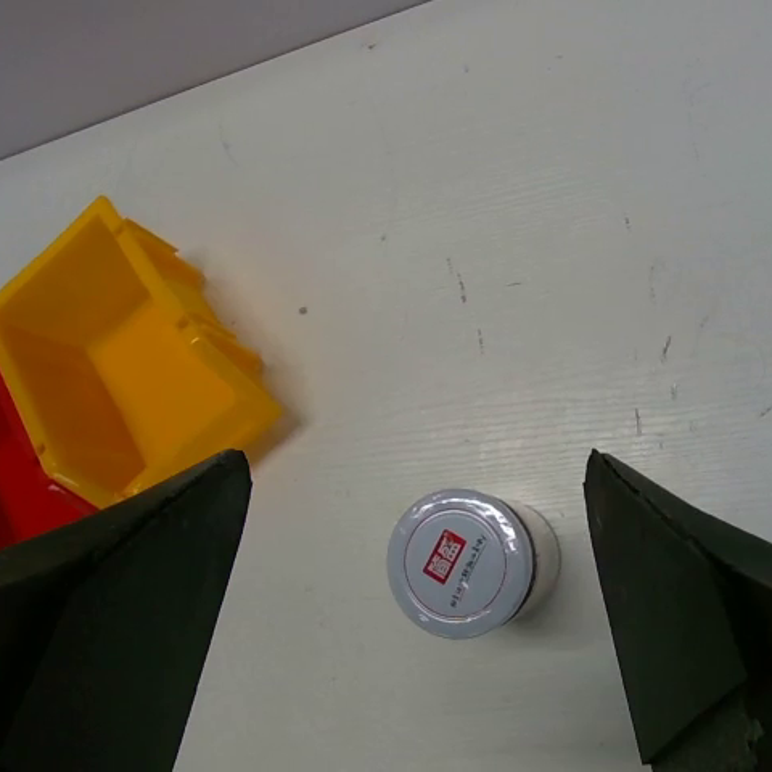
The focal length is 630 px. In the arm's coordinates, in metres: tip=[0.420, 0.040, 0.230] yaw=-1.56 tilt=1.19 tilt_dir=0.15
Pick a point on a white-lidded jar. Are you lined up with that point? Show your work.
White-lidded jar: pixel (472, 555)
Spot straight below the gripper: (553, 526)
Error right in the picture ≈ -0.021 m
Error up in the picture ≈ -0.017 m
Picture right, in the arm's axes = (cos(yaw), sin(yaw)) = (cos(-1.56), sin(-1.56)) = (0.011, -1.000)
Picture up, in the arm's axes = (-sin(yaw), cos(yaw)) = (1.000, 0.011)
Move = error right × picture right + error up × picture up = -0.021 × (0.011, -1.000) + (-0.017) × (1.000, 0.011) = (-0.017, 0.021) m
Target = tip + move = (0.420, 0.040) + (-0.017, 0.021) = (0.403, 0.061) m
Distance to move = √((-0.017)² + 0.021²) = 0.027 m
Lined up (within 0.02 m)? 0.027 ≥ 0.02, so no
